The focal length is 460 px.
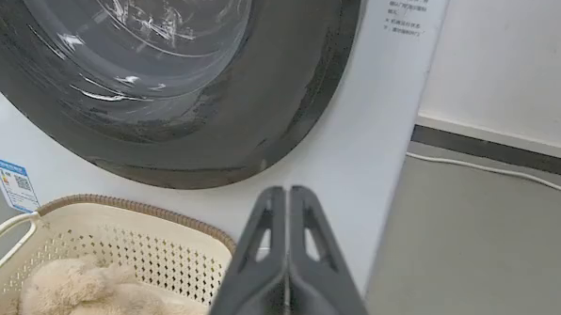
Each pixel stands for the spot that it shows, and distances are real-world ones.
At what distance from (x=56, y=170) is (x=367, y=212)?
453mm

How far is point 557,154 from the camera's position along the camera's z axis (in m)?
0.953

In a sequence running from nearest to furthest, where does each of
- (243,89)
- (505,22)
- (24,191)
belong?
(243,89)
(24,191)
(505,22)

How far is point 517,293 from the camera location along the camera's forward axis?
741 mm

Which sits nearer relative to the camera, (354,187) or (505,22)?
(354,187)

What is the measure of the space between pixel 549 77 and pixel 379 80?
640 mm

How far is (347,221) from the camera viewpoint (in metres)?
0.518

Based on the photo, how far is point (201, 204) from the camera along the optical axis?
1.937 ft

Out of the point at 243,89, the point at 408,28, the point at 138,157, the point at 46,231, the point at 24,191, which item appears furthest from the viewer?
the point at 24,191

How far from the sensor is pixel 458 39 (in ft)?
2.950

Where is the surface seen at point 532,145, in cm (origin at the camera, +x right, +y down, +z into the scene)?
(52.1, -2.6, 96.3)

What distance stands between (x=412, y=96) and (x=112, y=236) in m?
0.466

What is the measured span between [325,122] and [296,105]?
2.52 inches

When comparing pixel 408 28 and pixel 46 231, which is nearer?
pixel 408 28

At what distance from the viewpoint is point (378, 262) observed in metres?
0.781

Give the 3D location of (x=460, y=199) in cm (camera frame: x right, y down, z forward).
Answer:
(35.6, 8.4, 92.1)

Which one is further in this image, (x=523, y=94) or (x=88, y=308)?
(x=523, y=94)

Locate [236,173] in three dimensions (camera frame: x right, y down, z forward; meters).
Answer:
(-0.046, 0.016, 0.471)

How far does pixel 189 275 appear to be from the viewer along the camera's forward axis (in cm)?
64.8

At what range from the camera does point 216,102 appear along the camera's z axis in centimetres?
44.7

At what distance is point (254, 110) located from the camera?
42.6cm

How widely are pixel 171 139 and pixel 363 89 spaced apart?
205 millimetres

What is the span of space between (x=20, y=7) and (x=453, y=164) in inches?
33.49
